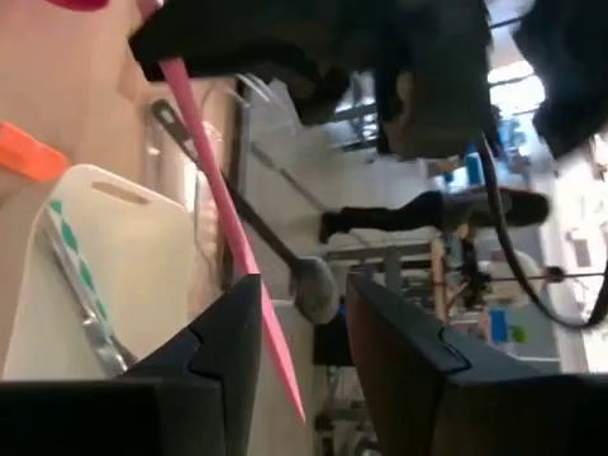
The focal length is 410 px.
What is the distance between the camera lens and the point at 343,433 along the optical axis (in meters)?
3.00

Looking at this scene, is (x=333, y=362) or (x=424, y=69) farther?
(x=333, y=362)

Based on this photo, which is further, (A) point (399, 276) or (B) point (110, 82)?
(A) point (399, 276)

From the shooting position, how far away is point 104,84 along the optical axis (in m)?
0.40

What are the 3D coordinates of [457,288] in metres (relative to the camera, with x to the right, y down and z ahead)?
(1.113, 0.437, 3.091)

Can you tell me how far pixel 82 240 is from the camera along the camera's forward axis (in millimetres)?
350

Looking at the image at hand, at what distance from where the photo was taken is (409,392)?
0.240 ft

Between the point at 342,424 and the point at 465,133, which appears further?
the point at 342,424

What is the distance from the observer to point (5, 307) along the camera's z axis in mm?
251

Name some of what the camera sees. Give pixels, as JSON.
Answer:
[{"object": "pink utensil", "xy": [226, 209]}]

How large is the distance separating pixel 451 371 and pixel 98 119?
410 millimetres

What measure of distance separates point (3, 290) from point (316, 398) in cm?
284.4

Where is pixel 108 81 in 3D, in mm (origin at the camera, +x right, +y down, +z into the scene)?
(-198, -148, 400)

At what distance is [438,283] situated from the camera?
301.0 centimetres

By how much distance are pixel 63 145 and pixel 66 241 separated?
0.09 m

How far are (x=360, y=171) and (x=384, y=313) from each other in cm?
418.0

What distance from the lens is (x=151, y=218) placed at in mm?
366

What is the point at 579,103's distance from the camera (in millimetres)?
175
